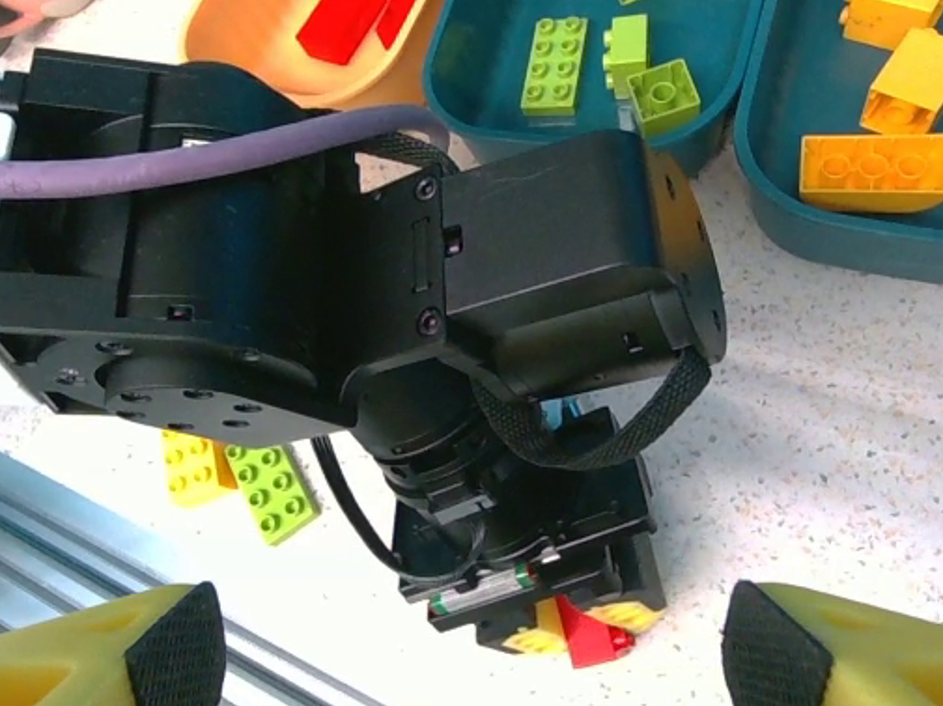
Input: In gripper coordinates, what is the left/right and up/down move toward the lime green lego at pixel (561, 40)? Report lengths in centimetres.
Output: Right by 5.6 cm, up by 4.4 cm.
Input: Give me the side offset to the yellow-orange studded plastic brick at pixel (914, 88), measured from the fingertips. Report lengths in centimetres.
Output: Right by 20.8 cm.
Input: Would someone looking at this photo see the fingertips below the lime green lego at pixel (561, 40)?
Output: Yes.
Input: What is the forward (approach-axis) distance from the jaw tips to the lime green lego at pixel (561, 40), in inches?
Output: About 15.9 in.
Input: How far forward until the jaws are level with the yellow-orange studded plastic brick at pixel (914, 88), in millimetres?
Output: About 289 mm.
